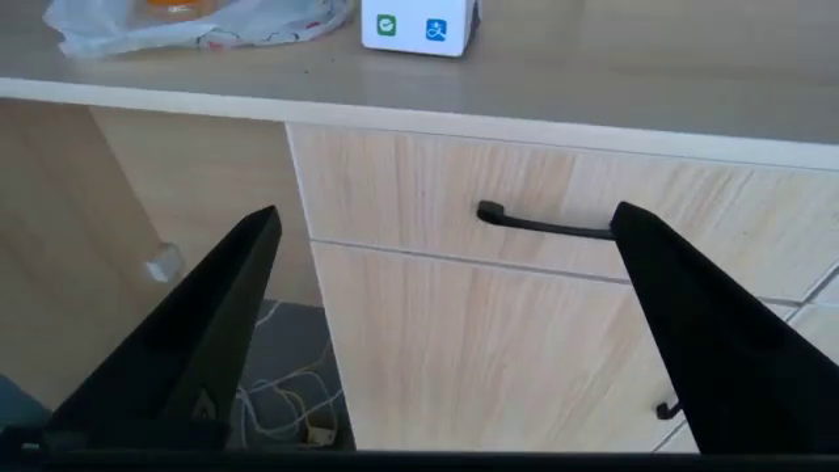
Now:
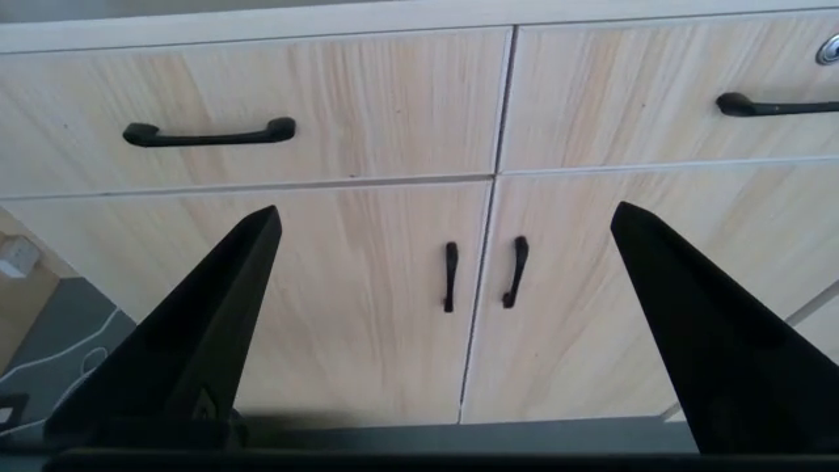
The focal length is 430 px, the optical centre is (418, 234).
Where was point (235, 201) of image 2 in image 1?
[525, 280]
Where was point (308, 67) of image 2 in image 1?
[686, 183]
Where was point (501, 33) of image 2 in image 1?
out of view
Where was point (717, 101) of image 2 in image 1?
out of view
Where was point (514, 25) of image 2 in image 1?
out of view
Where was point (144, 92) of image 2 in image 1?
[518, 179]
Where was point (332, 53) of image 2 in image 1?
[717, 175]
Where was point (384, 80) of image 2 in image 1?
[750, 205]
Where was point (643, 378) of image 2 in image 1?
out of view
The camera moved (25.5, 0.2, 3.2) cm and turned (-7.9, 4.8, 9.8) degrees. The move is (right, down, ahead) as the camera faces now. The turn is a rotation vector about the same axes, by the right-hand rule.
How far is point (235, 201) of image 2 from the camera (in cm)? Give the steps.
Match in image 1: (525, 280)
Lens distortion: small
Corrected for the turn = (525, 280) rotated by (7.9, -4.8, -9.8) degrees = (488, 205)
Parallax in x = 488 - 235 = 253 px
Pixels from centre = 488 - 418 = 70 px
Depth = (focal length * move right - pixels from centre * move ahead) / parallax = (430 * 25.5 - 70 * 3.2) / 253 = (10965 - 224) / 253 = 10741 / 253 = 42.5 cm
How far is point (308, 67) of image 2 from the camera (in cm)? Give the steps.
Match in image 1: (686, 183)
Lens distortion: small
Corrected for the turn = (686, 183) rotated by (7.9, -4.8, -9.8) degrees = (629, 84)
Parallax in x = 629 - 308 = 321 px
Pixels from centre = 629 - 418 = 211 px
Depth = (focal length * move right - pixels from centre * move ahead) / parallax = (430 * 25.5 - 211 * 3.2) / 321 = (10965 - 675.2) / 321 = 10289.8 / 321 = 32.1 cm
